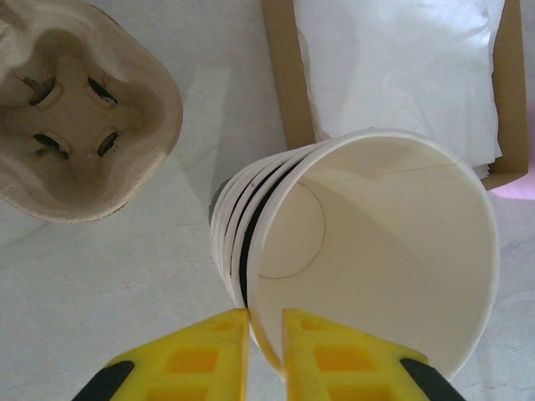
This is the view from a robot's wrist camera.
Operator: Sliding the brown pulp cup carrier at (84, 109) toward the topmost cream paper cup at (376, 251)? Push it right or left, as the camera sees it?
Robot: right
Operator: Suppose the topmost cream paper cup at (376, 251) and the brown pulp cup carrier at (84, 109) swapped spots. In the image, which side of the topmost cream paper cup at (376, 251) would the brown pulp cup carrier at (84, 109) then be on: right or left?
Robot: right
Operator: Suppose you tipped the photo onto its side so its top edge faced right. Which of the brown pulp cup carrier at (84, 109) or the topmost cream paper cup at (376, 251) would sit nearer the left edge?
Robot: the topmost cream paper cup
